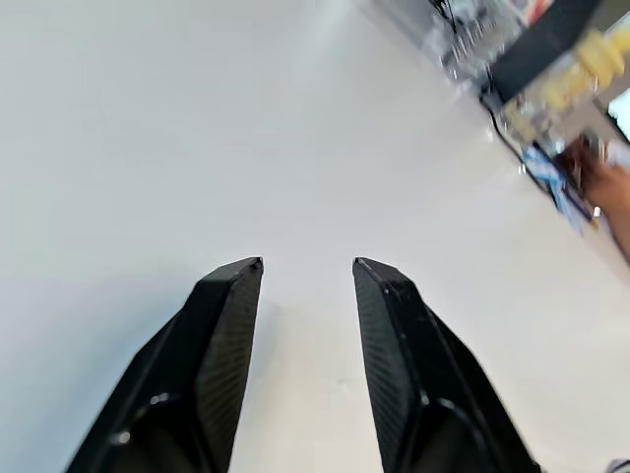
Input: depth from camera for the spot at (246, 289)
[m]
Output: 0.081 m from the camera.
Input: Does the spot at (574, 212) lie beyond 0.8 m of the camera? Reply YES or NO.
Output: NO
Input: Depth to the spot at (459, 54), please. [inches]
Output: The depth is 17.5 in.
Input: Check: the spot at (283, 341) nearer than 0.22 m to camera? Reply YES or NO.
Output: YES
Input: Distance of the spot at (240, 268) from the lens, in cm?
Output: Maybe 8.3 cm.
